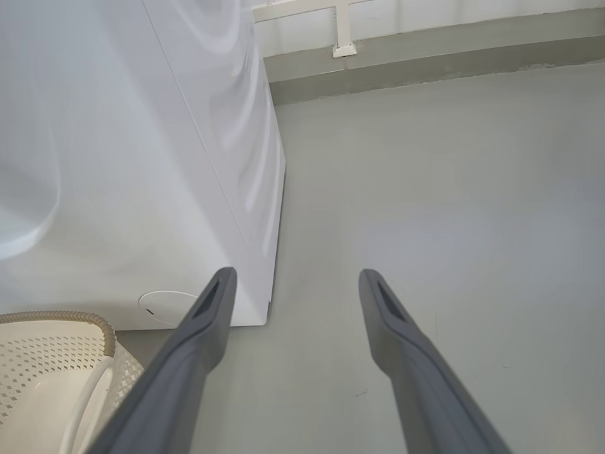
Depth to the white washing machine located at x=136, y=157, please. [centimetres] Format: JSON Answer: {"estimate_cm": 21.9}
Guess how far pixel x=465, y=67 is from the lens. [centimetres] Format: JSON Answer: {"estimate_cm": 79.1}
Calculate the distance from the white washing machine located at x=136, y=157 to pixel x=522, y=269. [centimetres] Format: JSON Answer: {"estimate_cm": 48.7}
How far away from the viewer does pixel x=63, y=248 sit? [centimetres] Format: JSON Answer: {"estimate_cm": 30.2}
Now find how far pixel x=63, y=248 is from pixel x=307, y=256. [centimetres] Format: JSON Answer: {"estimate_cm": 33.1}
Between pixel x=343, y=120 and pixel x=465, y=67, what's the distance? [centimetres] Format: JSON Answer: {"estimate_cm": 34.9}
Please tell me the depth of pixel x=522, y=269 as seen from the camera. [centimetres] Format: JSON Answer: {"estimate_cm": 43.1}
